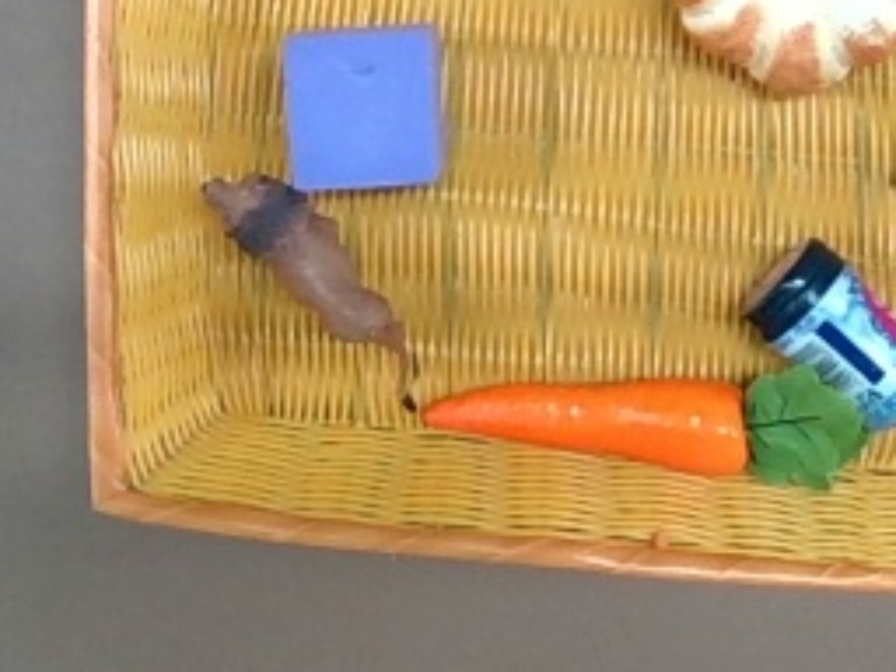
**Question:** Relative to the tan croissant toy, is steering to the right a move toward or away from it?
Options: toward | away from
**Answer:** toward

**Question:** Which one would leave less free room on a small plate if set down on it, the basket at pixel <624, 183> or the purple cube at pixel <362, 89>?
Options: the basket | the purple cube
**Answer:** the basket

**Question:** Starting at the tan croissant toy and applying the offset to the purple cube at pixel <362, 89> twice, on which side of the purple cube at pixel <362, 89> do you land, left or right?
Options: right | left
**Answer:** left

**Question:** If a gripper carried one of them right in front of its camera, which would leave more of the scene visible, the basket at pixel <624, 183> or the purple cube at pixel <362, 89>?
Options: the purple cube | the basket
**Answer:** the purple cube

